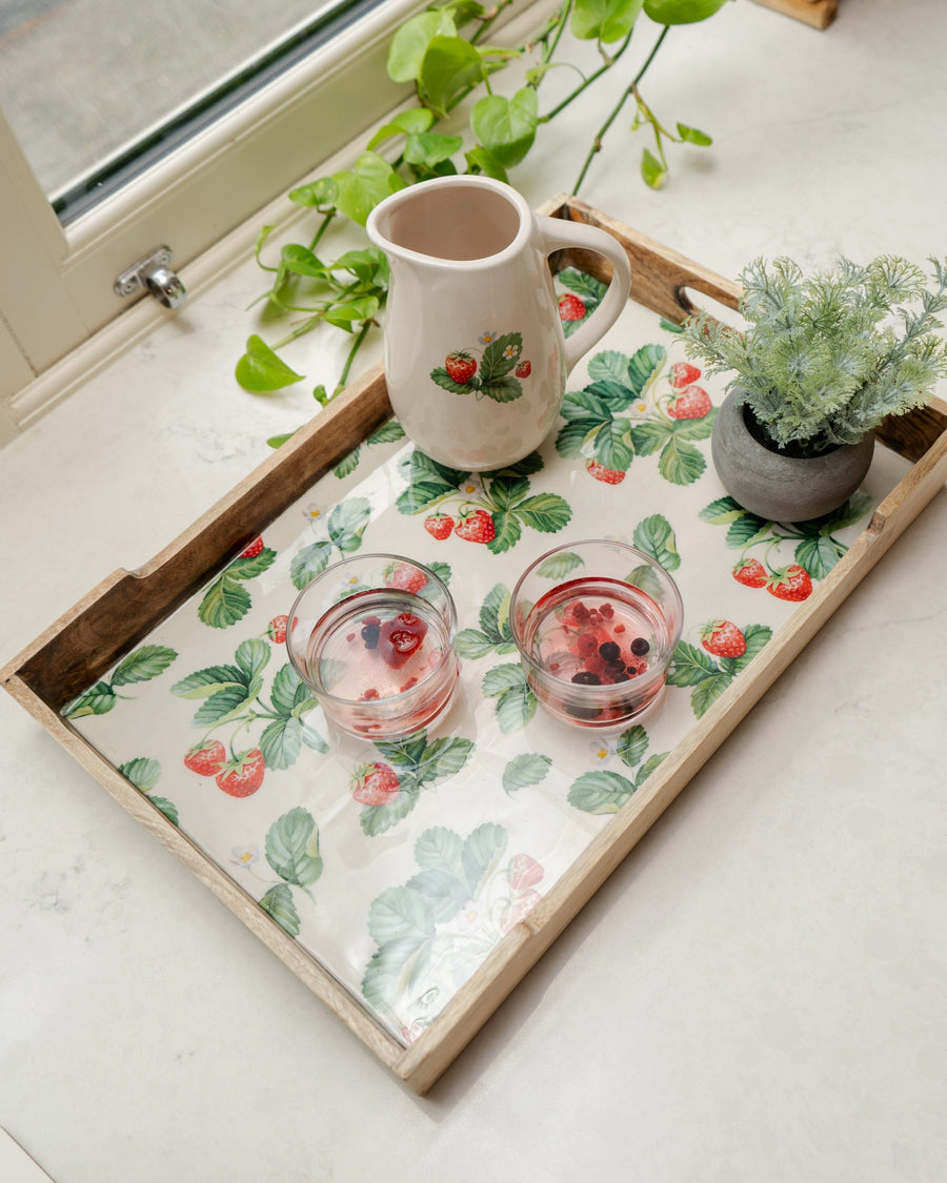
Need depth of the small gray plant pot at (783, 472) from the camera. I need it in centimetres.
Maybe 93.3 cm.
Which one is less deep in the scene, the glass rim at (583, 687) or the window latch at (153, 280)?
I'd say the glass rim.
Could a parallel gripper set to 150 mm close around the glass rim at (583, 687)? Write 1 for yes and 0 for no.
1
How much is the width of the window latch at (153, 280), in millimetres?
Approximately 44 mm.
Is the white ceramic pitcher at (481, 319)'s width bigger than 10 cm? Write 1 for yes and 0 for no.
1
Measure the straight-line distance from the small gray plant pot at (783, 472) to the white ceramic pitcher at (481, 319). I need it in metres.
Estimated: 0.194 m.
